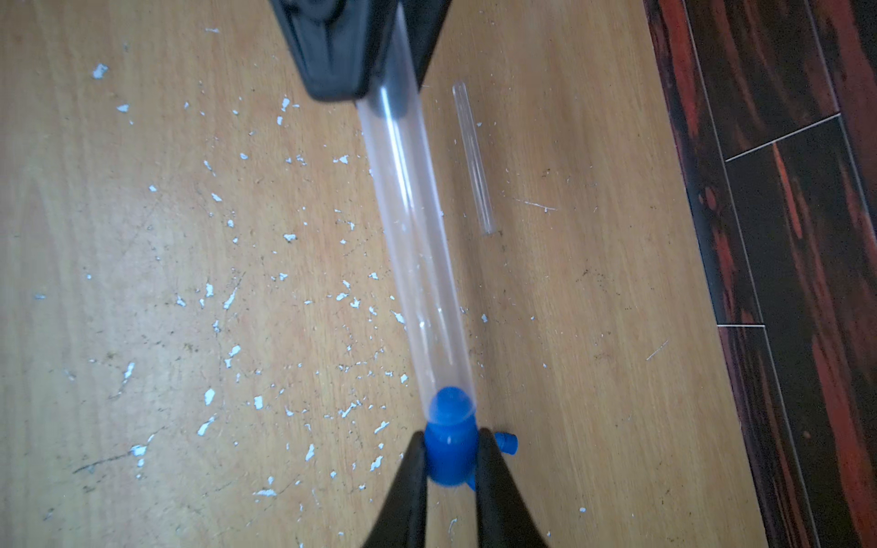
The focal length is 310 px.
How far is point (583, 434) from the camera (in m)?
0.320
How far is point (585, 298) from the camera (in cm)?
35.1
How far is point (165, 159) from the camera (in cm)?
21.5
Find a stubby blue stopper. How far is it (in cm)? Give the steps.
Pixel: (450, 463)
Edges: (424, 435), (477, 437)
Apparent size = sqrt((477 - 424)^2 + (437 - 435)^2) = 53 px
Actual size ≈ 1.5 cm
Distance = focal length * actual size / apparent size = 310 * 1.5 / 53 = 8.8 cm
